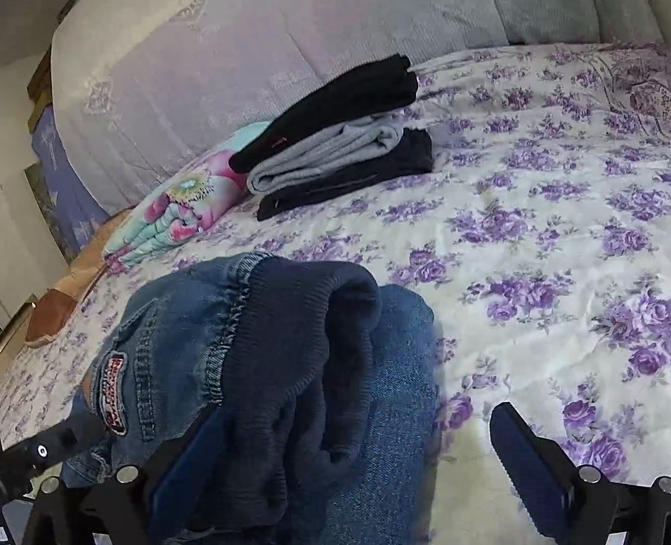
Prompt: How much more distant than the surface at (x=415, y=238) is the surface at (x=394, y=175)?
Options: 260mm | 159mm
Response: 159mm

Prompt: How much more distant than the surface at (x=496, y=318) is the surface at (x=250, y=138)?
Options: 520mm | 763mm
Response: 520mm

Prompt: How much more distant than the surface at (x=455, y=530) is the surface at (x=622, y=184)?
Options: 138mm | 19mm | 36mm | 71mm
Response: 138mm

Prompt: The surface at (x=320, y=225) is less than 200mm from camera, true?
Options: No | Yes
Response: No

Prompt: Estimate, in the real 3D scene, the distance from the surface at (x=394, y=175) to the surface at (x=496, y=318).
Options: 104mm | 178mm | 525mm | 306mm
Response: 306mm

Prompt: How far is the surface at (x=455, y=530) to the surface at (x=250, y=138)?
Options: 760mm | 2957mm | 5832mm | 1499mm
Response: 760mm

